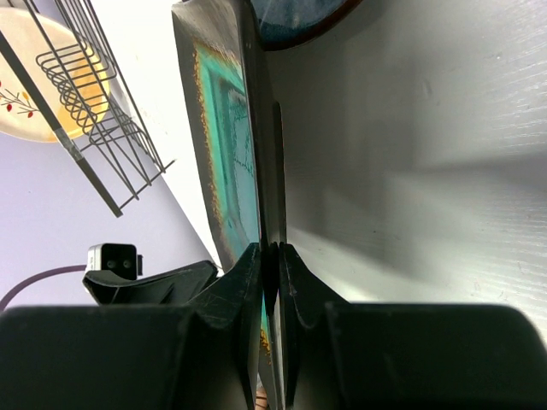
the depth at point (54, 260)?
64.6 centimeters from the camera.
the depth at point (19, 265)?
62.1 centimeters from the camera.
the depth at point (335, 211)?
22.0 centimeters from the camera.
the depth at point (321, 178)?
21.3 centimeters from the camera.
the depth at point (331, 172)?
20.1 centimeters from the camera.
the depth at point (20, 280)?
62.2 centimeters from the camera.
